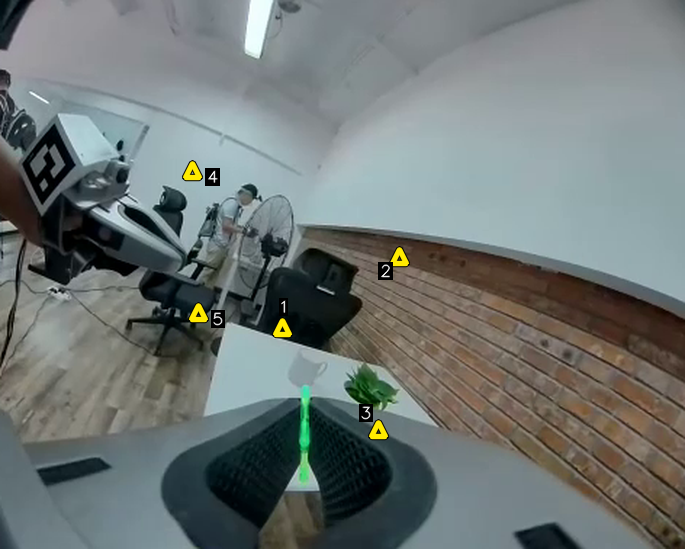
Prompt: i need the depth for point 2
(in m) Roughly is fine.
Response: 1.4

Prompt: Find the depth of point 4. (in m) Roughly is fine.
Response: 2.5

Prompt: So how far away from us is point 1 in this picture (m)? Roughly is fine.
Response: 1.2

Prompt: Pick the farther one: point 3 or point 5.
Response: point 5

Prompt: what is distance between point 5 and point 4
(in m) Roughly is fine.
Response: 2.4

